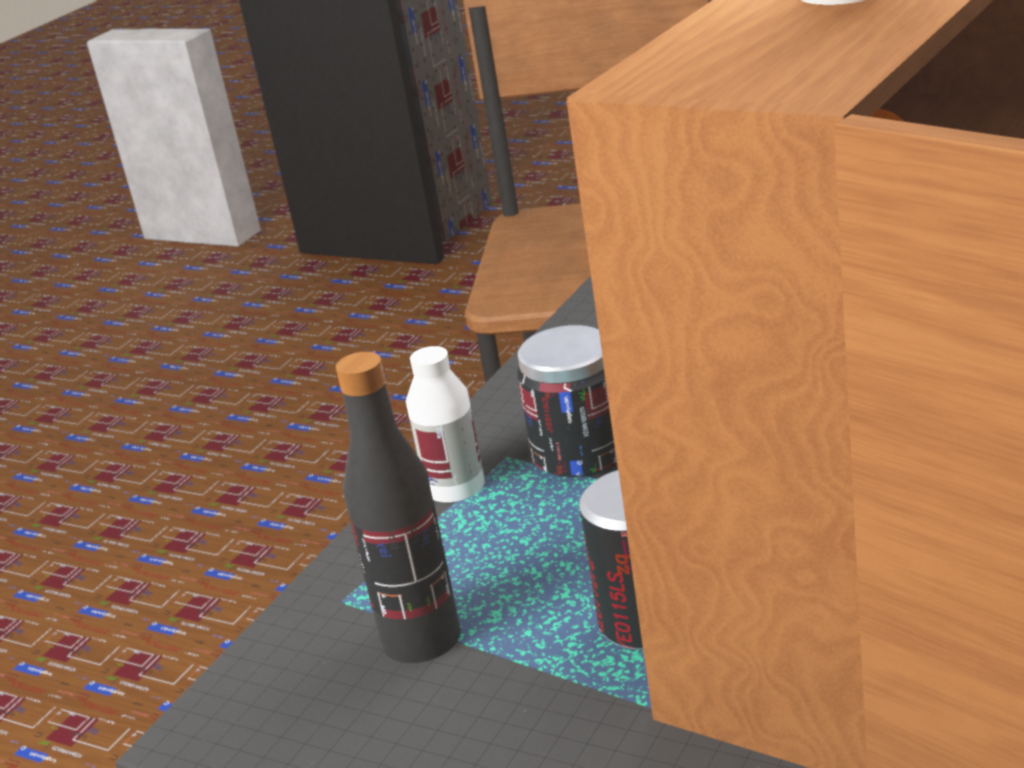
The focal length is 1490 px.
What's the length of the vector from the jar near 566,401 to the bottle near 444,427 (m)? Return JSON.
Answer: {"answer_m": 0.10}
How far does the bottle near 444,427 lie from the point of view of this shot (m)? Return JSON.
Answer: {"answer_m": 1.22}
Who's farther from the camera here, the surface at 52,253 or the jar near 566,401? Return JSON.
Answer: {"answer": "surface at 52,253"}
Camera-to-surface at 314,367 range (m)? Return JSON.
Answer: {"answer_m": 3.19}
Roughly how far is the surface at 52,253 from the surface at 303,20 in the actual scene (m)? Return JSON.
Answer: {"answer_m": 1.11}
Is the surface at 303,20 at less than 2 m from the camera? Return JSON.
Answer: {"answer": false}
